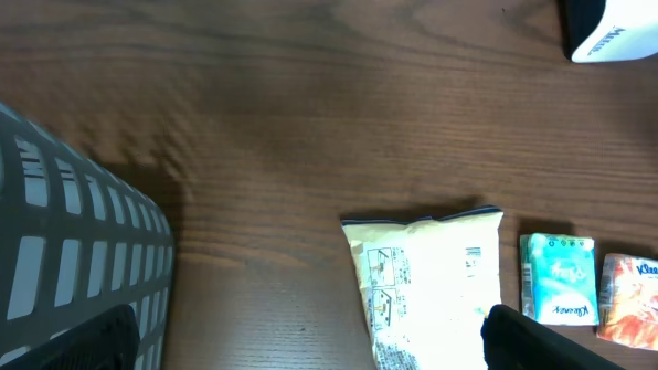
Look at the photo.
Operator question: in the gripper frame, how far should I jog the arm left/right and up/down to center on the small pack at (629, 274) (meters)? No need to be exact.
In the tool frame, pointing the fingers straight at the small pack at (629, 274) calls for a shift of 0.27 m right and 0.11 m down.
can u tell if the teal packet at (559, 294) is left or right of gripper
Right.
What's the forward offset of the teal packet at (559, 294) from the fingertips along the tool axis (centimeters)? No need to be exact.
16 cm from the fingertips.
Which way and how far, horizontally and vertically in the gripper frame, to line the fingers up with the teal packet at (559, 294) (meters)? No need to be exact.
The gripper should go 0.21 m right and 0.13 m down.
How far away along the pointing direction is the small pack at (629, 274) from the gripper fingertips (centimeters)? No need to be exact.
17 cm.
